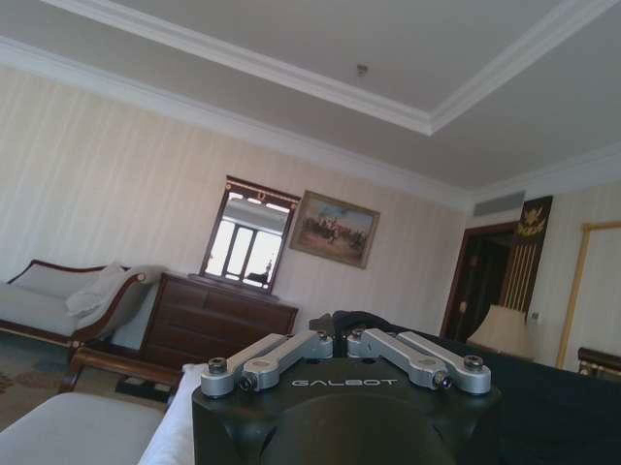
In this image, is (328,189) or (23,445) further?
(328,189)

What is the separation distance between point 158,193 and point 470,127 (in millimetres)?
2750

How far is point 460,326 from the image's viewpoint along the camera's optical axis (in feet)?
12.476

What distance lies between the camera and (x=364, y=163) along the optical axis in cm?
394.6

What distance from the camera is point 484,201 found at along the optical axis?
3.840m

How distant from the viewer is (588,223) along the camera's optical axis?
252.4cm

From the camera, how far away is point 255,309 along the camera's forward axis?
3220mm

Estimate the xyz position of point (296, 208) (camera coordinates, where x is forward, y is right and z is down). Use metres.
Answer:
(3.785, -0.152, -0.278)

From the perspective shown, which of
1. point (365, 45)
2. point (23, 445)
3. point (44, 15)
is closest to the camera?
point (23, 445)

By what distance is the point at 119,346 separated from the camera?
11.028 ft

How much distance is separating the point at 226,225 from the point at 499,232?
2.519m

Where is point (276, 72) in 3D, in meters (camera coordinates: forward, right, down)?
(2.824, -0.265, -1.222)

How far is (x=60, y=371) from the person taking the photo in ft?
8.925

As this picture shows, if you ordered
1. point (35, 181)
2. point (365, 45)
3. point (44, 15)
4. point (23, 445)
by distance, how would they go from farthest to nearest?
point (35, 181)
point (44, 15)
point (365, 45)
point (23, 445)

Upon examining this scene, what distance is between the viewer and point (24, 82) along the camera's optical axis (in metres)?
3.458

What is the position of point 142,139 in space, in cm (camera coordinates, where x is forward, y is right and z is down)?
(360.4, -160.5, -91.9)

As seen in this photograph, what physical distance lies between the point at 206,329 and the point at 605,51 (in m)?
3.085

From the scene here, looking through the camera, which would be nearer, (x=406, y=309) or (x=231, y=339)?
(x=231, y=339)

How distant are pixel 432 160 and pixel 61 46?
338.4 cm

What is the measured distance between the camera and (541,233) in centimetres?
289.6

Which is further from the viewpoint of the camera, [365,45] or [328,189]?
[328,189]

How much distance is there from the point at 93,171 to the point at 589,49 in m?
3.751

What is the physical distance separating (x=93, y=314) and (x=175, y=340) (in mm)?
640
